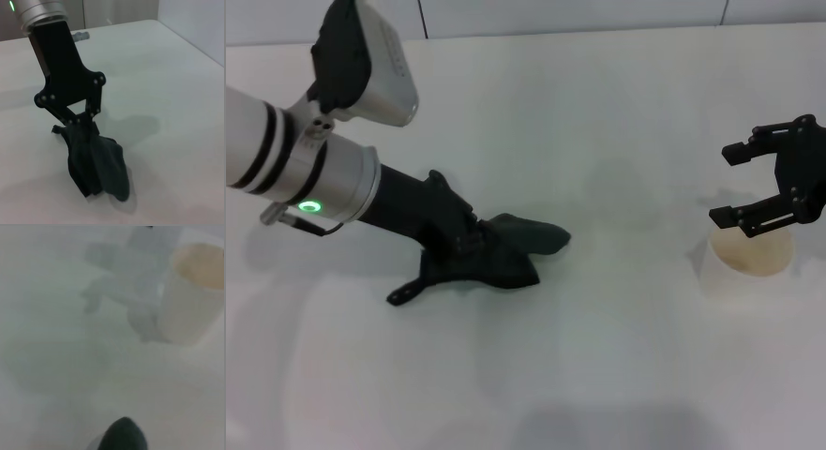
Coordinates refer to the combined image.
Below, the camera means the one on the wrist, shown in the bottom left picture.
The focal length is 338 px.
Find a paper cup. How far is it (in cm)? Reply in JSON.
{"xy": [197, 292], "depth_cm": 28.6}
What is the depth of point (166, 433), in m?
0.281
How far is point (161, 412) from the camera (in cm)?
29.5
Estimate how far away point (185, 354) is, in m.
0.339
